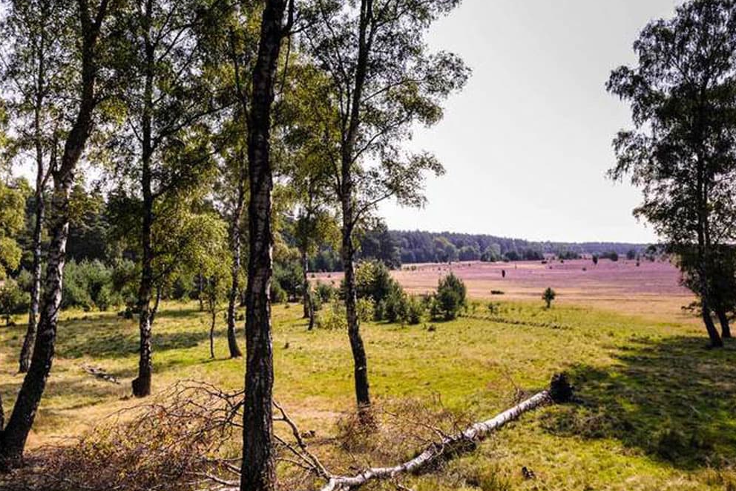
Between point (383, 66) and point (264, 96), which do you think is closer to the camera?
point (264, 96)

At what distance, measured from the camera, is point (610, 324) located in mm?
39335

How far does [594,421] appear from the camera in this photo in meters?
14.3

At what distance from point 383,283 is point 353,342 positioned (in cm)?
3376

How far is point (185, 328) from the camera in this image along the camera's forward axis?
35.9 meters

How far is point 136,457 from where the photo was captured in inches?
321

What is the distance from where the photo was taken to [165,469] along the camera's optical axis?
8100 millimetres

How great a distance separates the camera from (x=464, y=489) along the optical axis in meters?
9.82

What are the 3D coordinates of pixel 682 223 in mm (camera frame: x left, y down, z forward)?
(-17807, -1179, 27198)

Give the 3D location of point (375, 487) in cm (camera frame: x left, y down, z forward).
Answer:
(-16, 516, 960)

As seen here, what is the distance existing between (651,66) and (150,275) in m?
29.1

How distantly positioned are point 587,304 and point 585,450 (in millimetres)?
46559

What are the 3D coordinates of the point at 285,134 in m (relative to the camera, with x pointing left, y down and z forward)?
(3.31, -4.40, 18.24)

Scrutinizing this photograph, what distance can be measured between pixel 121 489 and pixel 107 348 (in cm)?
2266

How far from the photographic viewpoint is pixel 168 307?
168 ft

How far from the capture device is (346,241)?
49.3 ft

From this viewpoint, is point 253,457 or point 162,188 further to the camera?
point 162,188

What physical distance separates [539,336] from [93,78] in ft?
99.8

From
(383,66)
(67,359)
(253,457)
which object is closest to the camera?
(253,457)

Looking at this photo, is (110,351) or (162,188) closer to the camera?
(162,188)

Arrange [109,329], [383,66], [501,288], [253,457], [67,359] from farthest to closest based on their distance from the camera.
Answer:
1. [501,288]
2. [109,329]
3. [67,359]
4. [383,66]
5. [253,457]

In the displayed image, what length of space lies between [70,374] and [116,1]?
53.7 ft

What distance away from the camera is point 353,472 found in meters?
9.94
